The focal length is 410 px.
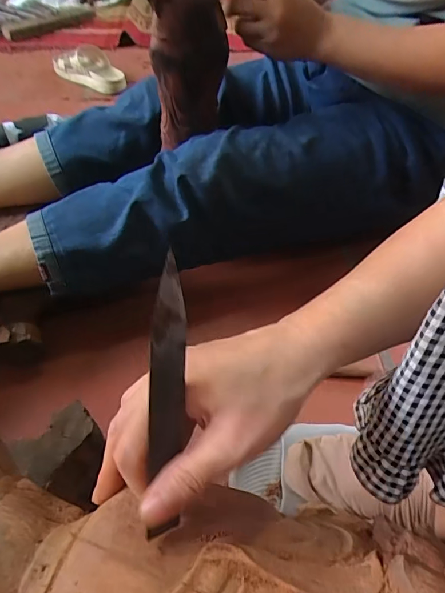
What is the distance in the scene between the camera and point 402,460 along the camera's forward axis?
10.36 inches

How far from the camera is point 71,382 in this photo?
1.734 ft

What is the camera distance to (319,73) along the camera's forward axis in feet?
2.107

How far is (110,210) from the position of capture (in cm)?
47.7

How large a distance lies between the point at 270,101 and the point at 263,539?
593mm

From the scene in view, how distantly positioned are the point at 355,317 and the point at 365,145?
38.6 centimetres

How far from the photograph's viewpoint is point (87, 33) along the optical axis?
1216 mm

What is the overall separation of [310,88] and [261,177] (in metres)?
0.238

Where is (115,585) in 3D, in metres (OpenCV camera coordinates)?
(-0.054, 0.144, 0.205)

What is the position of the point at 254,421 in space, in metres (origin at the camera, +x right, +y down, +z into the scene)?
(0.015, 0.061, 0.200)

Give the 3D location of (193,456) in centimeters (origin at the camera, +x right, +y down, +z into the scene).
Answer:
(-1.5, 7.9, 20.2)

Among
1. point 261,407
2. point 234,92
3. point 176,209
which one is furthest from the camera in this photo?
point 234,92

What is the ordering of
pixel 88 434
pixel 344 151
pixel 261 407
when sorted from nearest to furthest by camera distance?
pixel 261 407 < pixel 88 434 < pixel 344 151

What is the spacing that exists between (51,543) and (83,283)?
31.8 cm

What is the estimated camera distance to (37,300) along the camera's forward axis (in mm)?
508

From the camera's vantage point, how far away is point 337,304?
244 mm

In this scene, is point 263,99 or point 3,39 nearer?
point 263,99

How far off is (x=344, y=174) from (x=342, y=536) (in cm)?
42.5

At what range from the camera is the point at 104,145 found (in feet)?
1.880

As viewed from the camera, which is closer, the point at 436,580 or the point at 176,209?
the point at 436,580

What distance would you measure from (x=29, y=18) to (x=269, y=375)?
5.000 ft

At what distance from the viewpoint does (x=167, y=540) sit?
22.0 cm

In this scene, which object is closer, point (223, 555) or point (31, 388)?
point (223, 555)
